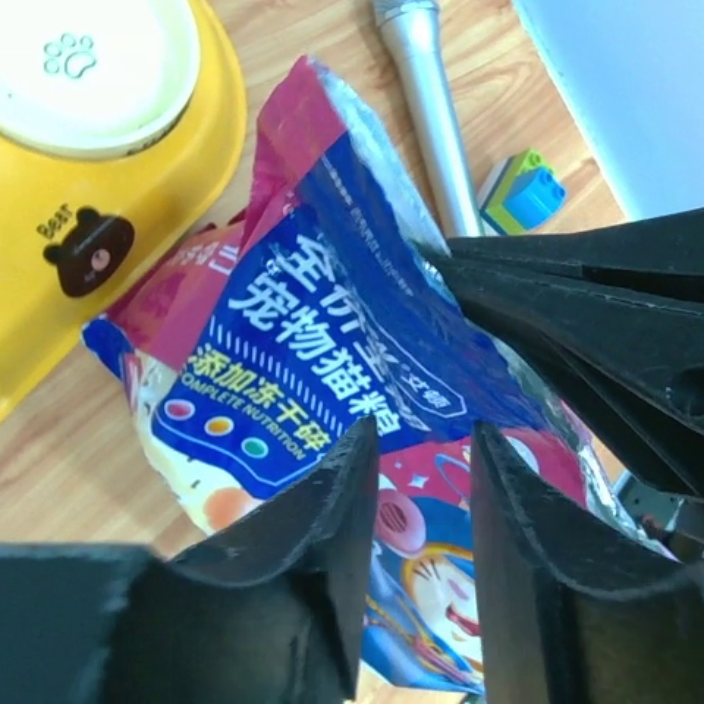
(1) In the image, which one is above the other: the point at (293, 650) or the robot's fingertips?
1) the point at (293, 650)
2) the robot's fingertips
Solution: 2) the robot's fingertips
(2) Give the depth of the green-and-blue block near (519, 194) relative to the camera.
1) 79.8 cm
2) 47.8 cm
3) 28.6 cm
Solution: 2) 47.8 cm
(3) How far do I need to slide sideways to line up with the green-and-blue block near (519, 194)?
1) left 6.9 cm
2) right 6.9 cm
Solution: 2) right 6.9 cm
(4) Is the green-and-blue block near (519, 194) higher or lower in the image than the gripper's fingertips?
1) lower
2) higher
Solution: 2) higher
